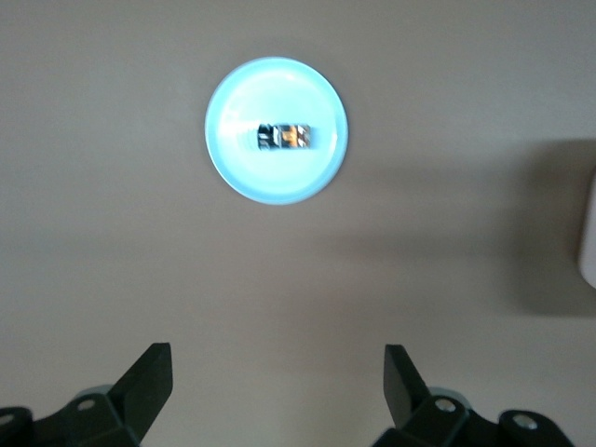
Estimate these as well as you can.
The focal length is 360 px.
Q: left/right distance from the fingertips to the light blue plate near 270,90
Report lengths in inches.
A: left: 1.2in
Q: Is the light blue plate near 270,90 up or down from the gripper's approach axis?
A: up
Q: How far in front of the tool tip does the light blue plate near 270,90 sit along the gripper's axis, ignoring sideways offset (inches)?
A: 12.9in
